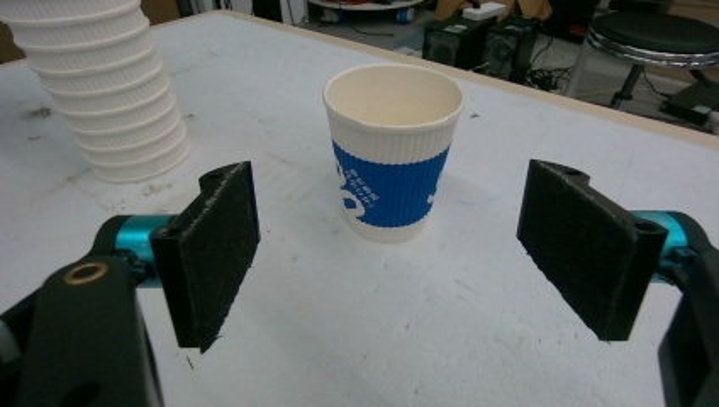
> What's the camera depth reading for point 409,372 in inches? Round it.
7
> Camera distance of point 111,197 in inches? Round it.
11
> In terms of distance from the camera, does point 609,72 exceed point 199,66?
yes
